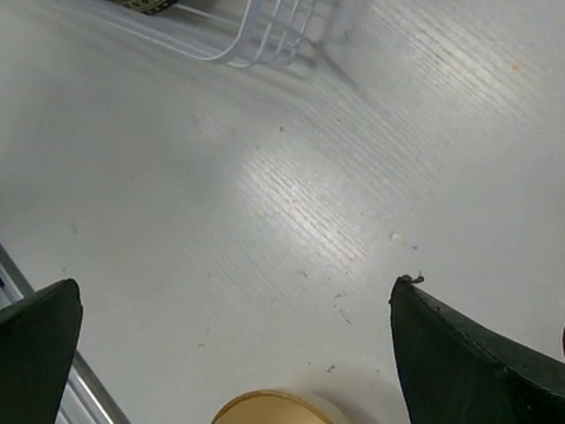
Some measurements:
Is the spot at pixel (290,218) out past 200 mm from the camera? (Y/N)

Y.

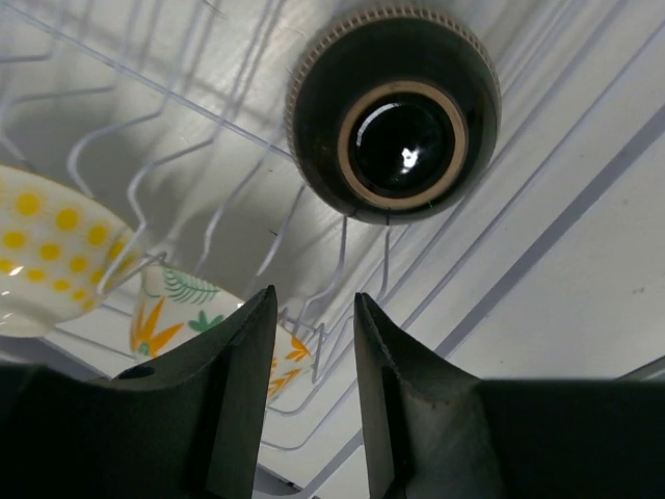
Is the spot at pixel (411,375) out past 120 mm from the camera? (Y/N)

N.

